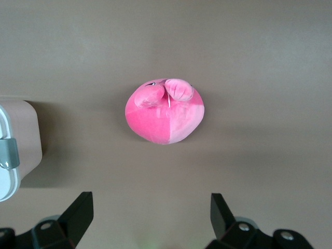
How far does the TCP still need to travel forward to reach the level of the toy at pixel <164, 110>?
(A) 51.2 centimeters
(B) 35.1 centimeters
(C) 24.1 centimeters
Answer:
C
